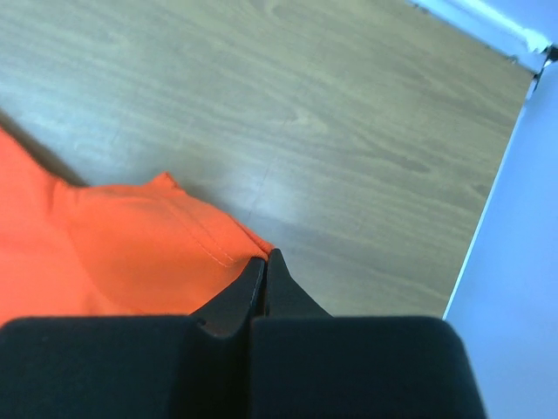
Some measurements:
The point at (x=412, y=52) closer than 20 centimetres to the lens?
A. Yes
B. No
B.
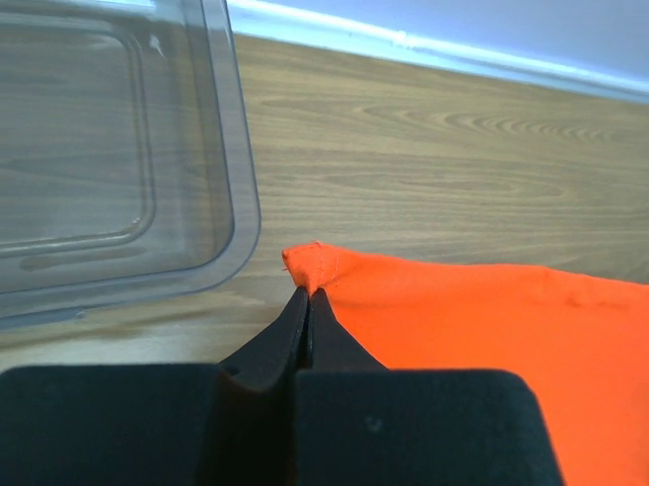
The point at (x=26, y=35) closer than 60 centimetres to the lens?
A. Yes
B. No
A.
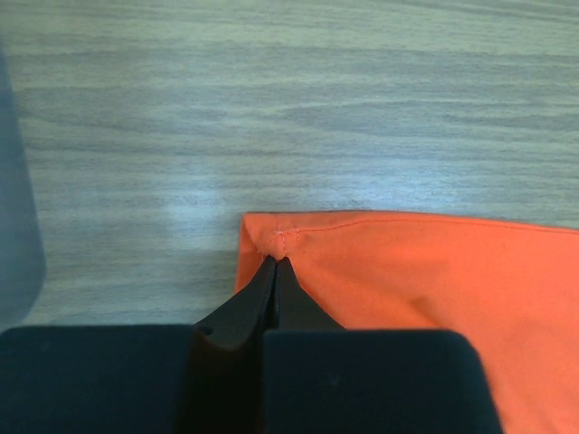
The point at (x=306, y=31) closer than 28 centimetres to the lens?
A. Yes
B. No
A.
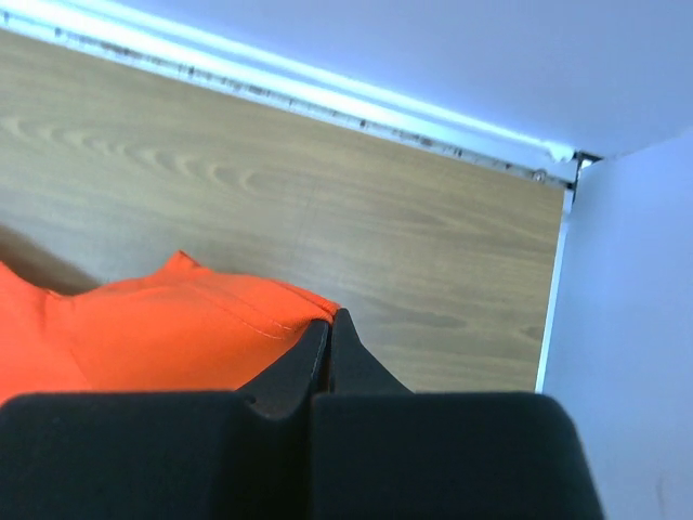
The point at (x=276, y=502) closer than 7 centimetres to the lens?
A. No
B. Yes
B.
